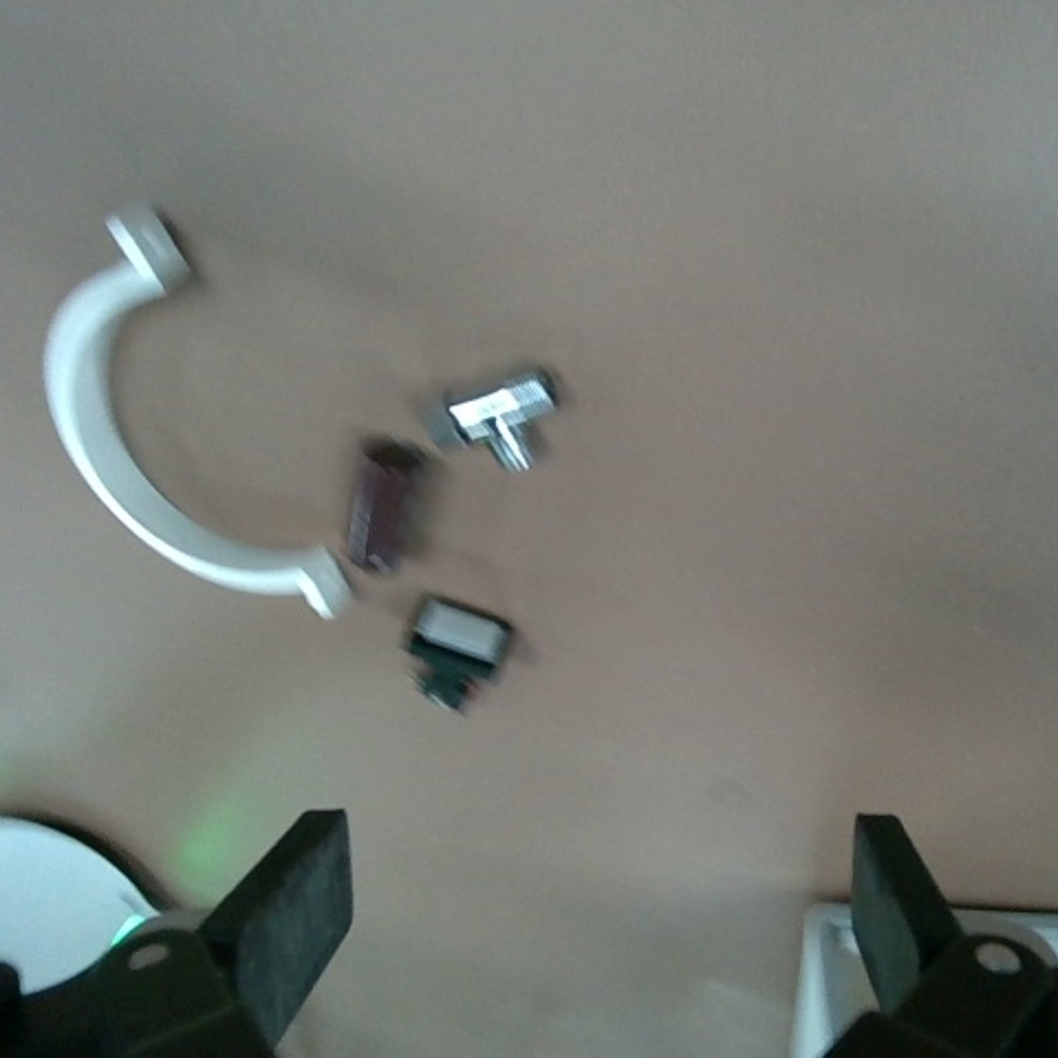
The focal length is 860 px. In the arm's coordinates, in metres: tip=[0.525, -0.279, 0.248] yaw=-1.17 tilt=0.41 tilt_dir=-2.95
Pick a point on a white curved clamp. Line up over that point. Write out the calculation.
White curved clamp: pixel (109, 455)
Going straight down, the gripper lands at: (679, 408)
Gap right in the picture ≈ -0.283 m
Gap up in the picture ≈ -0.025 m
Picture right, in the arm's axes = (cos(yaw), sin(yaw)) = (cos(-1.17), sin(-1.17)) = (0.390, -0.921)
Picture up, in the arm's axes = (-sin(yaw), cos(yaw)) = (0.921, 0.390)
Move = gap right × picture right + gap up × picture up = -0.283 × (0.390, -0.921) + (-0.025) × (0.921, 0.390) = (-0.133, 0.251) m
Goal = tip + move = (0.525, -0.279) + (-0.133, 0.251) = (0.392, -0.028) m
Length of the move = √((-0.133)² + 0.251²) = 0.284 m
Lined up before the move (within 0.02 m)? 0.284 ≥ 0.02, so no
